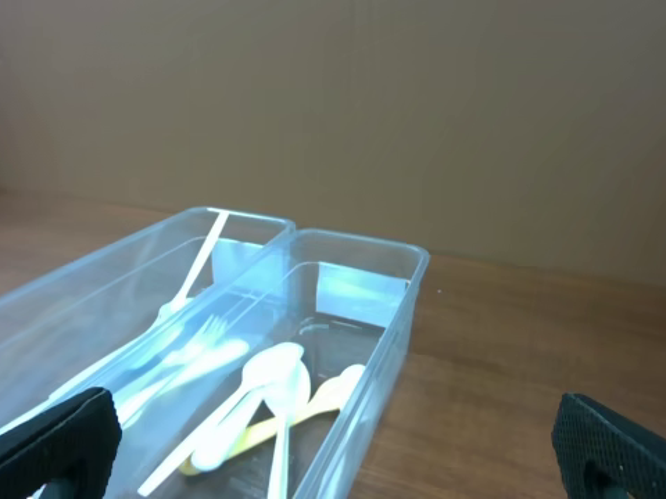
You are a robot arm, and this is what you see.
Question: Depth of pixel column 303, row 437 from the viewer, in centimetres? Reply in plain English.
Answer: The z-distance from the camera to pixel column 303, row 437 is 33.0 centimetres.

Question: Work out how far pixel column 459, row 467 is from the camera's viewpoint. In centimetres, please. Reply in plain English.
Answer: The distance from the camera to pixel column 459, row 467 is 30.9 centimetres.

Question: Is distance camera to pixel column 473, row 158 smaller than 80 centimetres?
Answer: yes

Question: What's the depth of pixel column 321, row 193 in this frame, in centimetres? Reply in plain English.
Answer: Pixel column 321, row 193 sits 65.7 centimetres from the camera.

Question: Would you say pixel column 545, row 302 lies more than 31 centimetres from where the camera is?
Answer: yes

